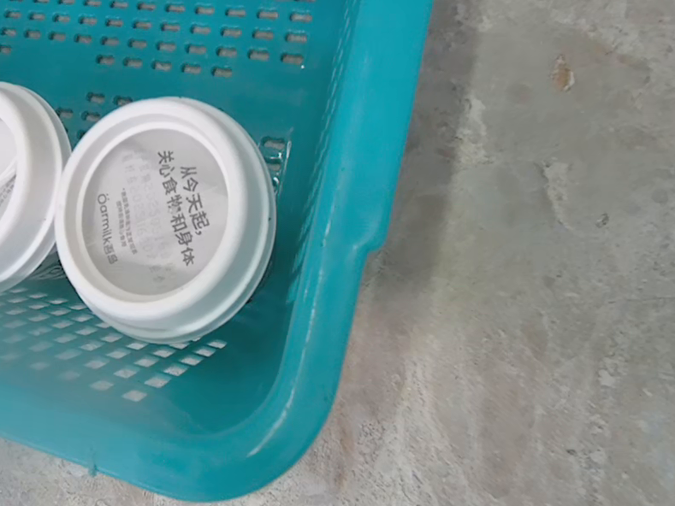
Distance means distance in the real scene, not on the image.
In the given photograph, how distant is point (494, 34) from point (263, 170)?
127 mm

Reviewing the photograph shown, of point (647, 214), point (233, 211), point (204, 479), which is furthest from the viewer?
point (647, 214)

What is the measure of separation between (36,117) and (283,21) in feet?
0.396

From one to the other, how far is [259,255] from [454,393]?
0.331 feet

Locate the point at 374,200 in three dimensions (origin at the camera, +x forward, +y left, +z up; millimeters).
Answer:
(137, -7, 11)

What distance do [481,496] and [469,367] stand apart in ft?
0.140

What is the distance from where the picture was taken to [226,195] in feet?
0.561

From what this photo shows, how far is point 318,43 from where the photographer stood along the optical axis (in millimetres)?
254

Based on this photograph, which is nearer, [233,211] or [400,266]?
[233,211]

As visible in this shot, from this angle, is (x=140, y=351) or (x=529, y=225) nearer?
(x=140, y=351)

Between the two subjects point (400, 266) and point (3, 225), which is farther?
point (400, 266)

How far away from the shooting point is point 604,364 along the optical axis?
0.228 metres

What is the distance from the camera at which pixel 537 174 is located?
240mm

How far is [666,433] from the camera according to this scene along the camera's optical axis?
0.224 m

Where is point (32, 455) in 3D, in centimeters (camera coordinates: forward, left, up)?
(24.5, 14.1, -8.7)

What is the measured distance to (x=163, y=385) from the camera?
0.164 meters

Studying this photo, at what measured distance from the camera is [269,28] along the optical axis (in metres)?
0.258

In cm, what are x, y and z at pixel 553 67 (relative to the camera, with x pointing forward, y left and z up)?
(24.5, -8.1, 6.8)

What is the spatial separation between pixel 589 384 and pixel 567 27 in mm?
127

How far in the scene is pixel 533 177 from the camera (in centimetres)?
24.0

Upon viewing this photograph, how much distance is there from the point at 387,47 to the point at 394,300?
0.116 metres

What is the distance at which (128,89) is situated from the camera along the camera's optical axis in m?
0.262

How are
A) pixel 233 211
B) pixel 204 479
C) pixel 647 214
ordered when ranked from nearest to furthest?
pixel 204 479, pixel 233 211, pixel 647 214
